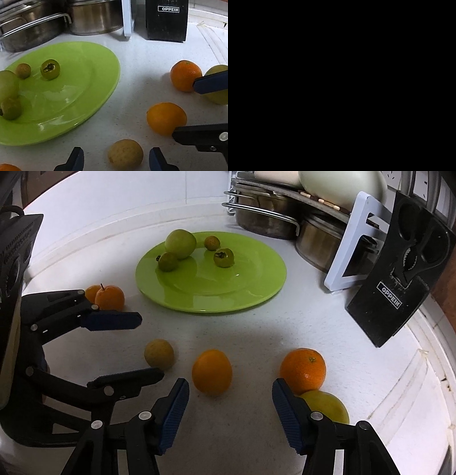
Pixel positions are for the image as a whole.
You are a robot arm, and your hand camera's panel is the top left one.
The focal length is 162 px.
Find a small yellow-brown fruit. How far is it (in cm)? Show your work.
Pixel: (125, 154)
Opposite edges: (110, 164), (140, 146)
Size in the image = sqrt((140 - 110)^2 + (164 - 146)^2) = 35 px
True size ≈ 2.8 cm
Depth = focal length * true size / size in the image = 162 * 2.8 / 35 = 13.0 cm
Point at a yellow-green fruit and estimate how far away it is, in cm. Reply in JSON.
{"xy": [223, 94], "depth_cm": 15.2}
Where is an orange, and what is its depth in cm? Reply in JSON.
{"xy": [165, 118], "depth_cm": 13.7}
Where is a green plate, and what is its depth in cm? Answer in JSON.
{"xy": [91, 78], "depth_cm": 21.3}
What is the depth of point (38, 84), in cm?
22.0
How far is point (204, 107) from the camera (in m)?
0.174
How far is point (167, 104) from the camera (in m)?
0.146
